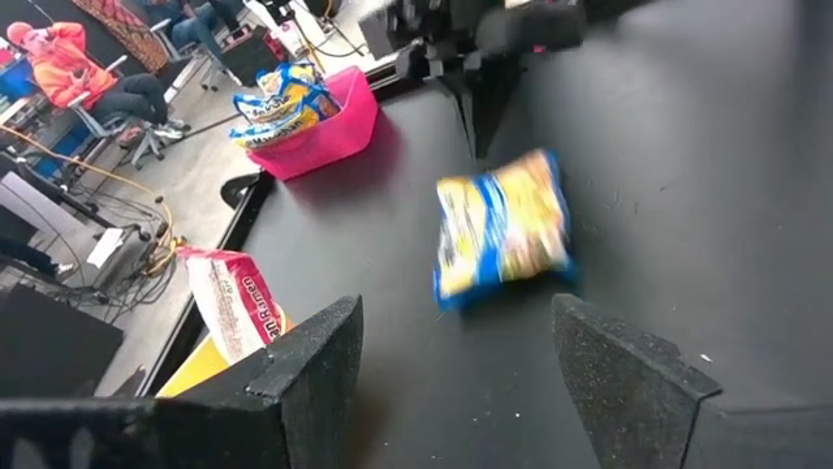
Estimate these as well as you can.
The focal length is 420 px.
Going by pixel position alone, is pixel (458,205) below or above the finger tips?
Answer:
above
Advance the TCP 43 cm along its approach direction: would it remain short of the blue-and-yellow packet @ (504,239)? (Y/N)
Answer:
N
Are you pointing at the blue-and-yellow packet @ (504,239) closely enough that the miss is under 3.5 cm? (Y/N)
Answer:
N
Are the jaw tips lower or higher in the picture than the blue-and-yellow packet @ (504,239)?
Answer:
lower
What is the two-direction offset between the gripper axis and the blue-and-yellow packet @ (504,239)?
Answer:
5.4 cm to the right, 5.6 cm down
